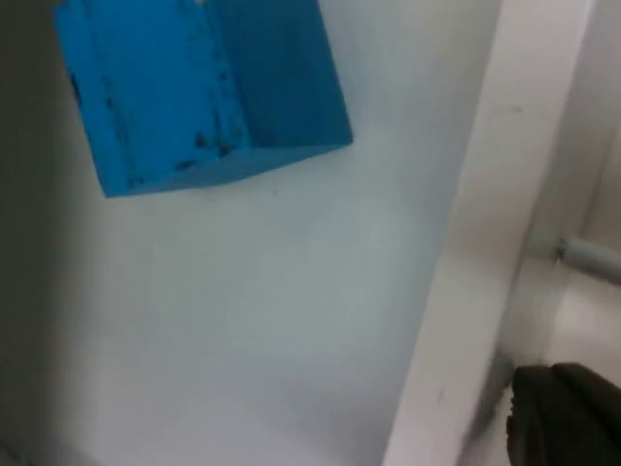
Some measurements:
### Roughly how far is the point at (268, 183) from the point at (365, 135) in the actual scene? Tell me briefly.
About 1.6 in, straight-line.

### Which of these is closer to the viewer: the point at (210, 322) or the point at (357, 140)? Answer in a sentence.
That would be the point at (357, 140).

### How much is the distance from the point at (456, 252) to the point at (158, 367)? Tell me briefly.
Somewhere around 6.8 in.

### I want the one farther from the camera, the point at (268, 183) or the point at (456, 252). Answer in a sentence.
The more distant is the point at (268, 183).

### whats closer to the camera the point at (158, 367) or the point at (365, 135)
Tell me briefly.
The point at (365, 135), it seems.

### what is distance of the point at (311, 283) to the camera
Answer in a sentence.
The camera is 7.6 in from the point at (311, 283).

